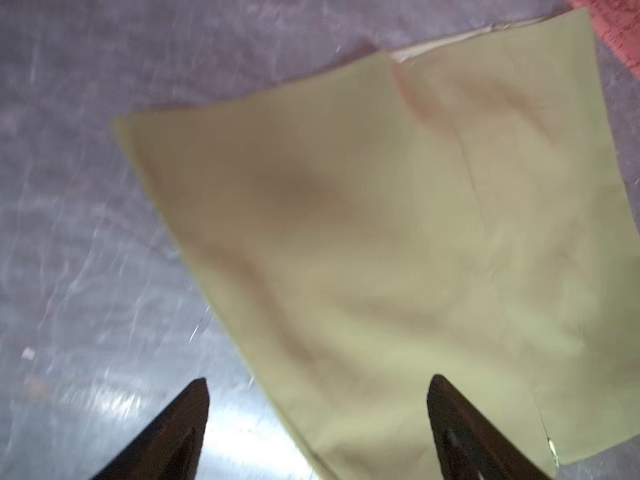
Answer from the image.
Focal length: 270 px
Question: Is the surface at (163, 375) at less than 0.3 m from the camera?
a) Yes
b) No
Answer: a) Yes

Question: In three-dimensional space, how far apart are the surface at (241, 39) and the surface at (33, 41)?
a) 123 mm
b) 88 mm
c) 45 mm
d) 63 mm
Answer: a) 123 mm

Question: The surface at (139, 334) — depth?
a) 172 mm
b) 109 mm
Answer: a) 172 mm

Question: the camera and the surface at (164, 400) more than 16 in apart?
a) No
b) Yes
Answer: a) No

